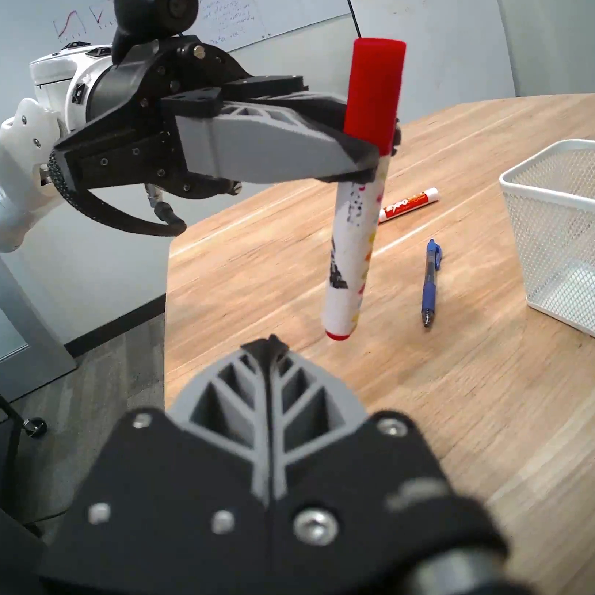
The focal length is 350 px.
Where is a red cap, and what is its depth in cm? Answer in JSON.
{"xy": [378, 58], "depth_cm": 10.4}
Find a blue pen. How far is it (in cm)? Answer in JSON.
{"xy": [433, 251], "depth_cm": 36.5}
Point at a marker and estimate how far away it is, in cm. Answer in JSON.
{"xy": [427, 196], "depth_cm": 47.6}
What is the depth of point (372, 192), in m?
0.125
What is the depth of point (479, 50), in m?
2.103
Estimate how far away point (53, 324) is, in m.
1.987
